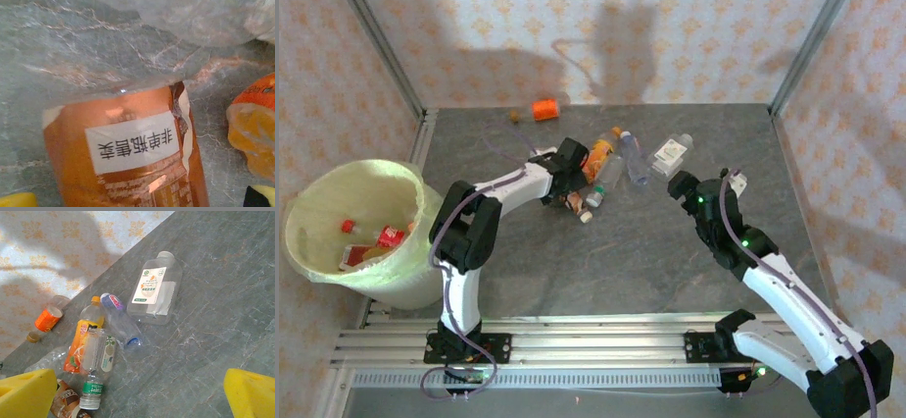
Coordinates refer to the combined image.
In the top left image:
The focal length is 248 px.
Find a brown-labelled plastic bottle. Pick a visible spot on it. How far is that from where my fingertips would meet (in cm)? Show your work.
Where the fingertips would meet: pixel (139, 199), depth ≈ 9.4 cm
Brown-labelled plastic bottle: pixel (134, 189), depth ≈ 7.3 cm
Forward = object depth − fingertip depth = 7.3 − 9.4 = -2.1 cm
Right of the fingertips ≈ -0.2 cm
Down from the fingertips ≈ -1.1 cm
Distance = √(forward² + right² + down²) = √((-2.1)² + (-0.2)² + (-1.1)²) = 2.4 cm
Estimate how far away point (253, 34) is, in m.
0.122
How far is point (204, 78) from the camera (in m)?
0.144
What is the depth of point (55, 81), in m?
0.129
